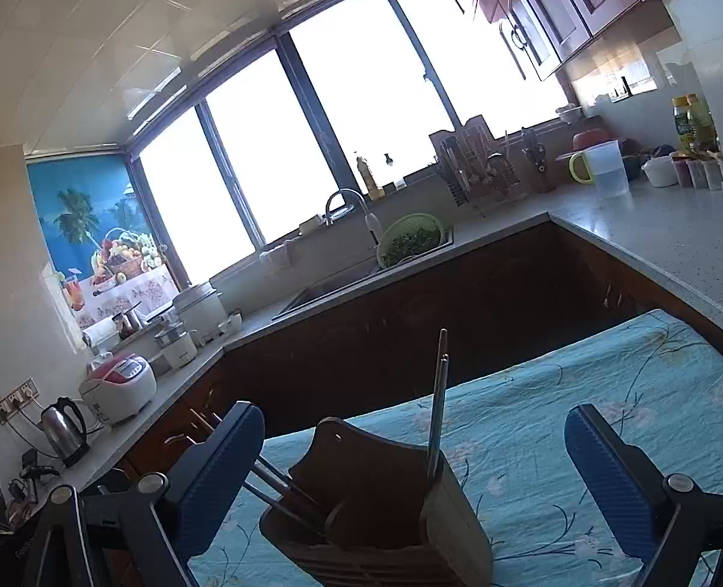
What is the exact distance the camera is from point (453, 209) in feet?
5.346

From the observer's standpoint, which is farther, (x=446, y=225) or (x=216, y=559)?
(x=446, y=225)

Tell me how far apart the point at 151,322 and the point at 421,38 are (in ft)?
6.715

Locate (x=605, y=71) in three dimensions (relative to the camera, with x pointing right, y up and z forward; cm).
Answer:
(98.7, 95.9, 109.5)

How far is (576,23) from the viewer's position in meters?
0.697

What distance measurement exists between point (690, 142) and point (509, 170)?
0.805 meters

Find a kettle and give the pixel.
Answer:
(64, 431)

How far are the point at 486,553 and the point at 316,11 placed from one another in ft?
7.436

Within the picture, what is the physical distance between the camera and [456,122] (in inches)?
66.64

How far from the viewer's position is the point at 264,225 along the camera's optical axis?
209.6 centimetres

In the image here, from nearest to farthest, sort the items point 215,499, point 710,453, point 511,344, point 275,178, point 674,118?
point 215,499, point 710,453, point 674,118, point 511,344, point 275,178

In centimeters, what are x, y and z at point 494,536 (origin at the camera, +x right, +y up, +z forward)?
(11.5, -22.5, 27.0)

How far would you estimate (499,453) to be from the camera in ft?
1.204

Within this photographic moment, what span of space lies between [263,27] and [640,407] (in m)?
2.288

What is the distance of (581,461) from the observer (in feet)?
0.273

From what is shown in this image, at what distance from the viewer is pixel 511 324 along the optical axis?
4.110 ft

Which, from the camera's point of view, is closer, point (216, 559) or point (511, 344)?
point (216, 559)

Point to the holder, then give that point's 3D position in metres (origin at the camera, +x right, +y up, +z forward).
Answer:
(397,523), at (0.022, -0.171, 0.237)

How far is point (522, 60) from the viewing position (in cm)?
131.9
